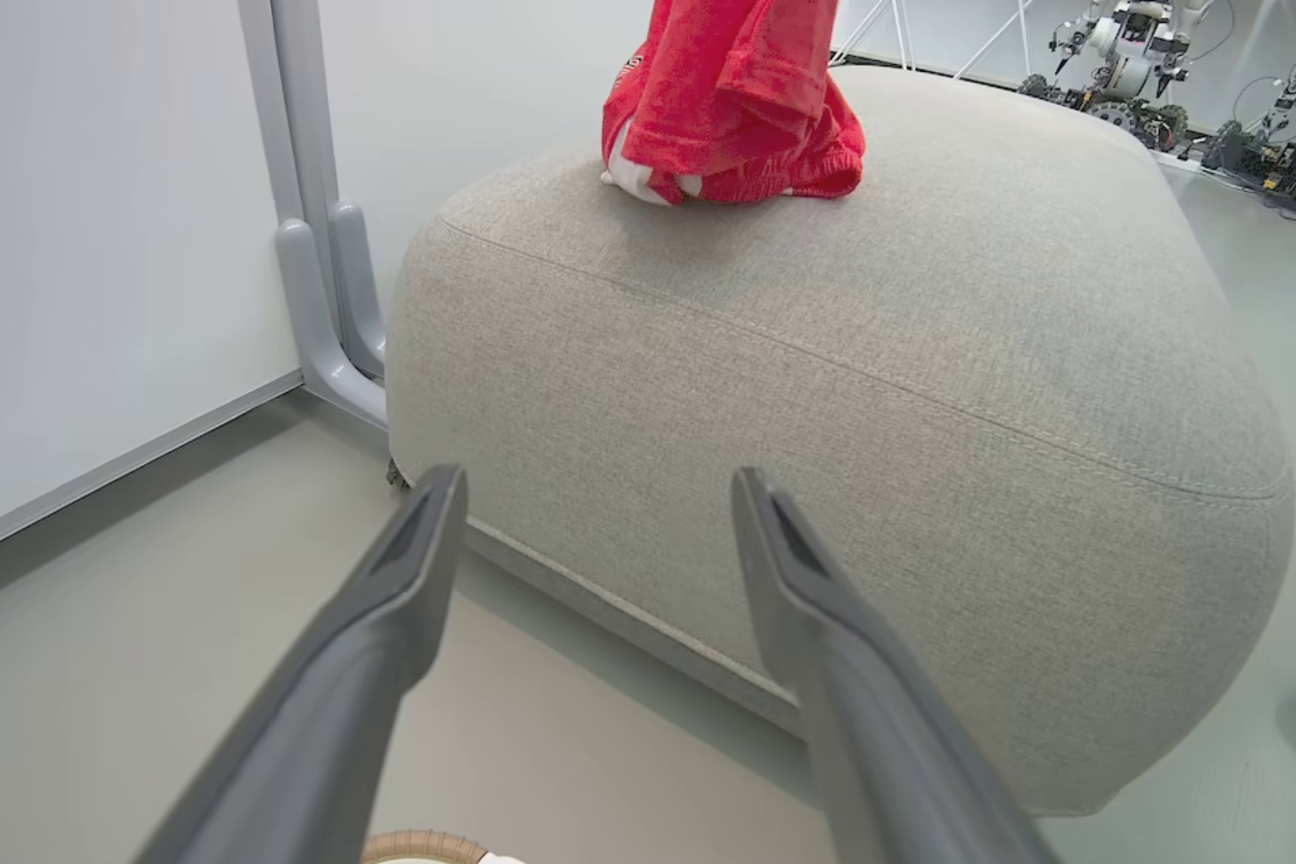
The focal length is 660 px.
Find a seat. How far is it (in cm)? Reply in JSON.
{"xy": [865, 389], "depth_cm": 34.5}
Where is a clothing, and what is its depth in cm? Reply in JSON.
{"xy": [729, 90], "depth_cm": 35.6}
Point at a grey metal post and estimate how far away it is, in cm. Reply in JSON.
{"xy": [332, 253], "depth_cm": 72.5}
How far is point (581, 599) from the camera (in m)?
0.525
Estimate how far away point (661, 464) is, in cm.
40.3
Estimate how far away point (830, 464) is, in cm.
35.4
